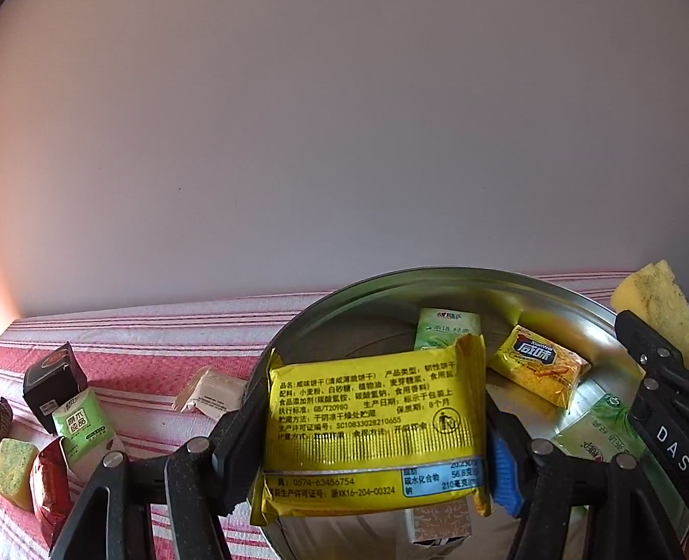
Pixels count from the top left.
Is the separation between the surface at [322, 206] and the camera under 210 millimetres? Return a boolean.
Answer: false
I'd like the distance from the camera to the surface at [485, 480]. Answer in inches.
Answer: The depth is 2.7 inches.
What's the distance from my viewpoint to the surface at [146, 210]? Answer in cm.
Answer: Looks like 31.4 centimetres.
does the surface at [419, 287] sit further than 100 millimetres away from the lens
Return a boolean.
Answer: true
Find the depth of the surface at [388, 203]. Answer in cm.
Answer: Depth: 32.5 centimetres.
